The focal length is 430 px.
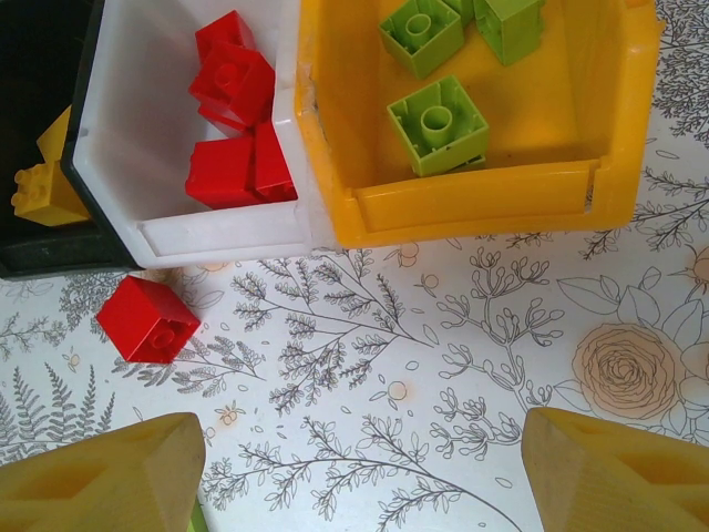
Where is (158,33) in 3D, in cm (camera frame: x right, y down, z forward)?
(-11.7, -13.6, 25.2)

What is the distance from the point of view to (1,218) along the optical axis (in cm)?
27.8

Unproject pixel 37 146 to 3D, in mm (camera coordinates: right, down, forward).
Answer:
(-226, -84, 301)

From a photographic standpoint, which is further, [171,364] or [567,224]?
[171,364]

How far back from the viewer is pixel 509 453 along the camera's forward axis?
0.18m

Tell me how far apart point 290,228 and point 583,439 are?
0.15 meters

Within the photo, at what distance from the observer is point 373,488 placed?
0.653ft

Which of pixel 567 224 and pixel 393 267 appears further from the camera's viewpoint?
pixel 393 267

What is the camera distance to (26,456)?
0.28m

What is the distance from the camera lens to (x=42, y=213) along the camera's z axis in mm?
277

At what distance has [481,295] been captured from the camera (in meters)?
0.20

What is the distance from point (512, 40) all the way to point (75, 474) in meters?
0.23

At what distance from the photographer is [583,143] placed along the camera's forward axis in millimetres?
194

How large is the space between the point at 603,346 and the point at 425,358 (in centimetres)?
7.6

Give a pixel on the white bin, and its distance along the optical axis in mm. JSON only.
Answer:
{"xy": [211, 238], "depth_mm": 219}

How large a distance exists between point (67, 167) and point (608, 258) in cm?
25.8

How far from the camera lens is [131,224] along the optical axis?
0.23 meters

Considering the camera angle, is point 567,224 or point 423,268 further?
point 423,268
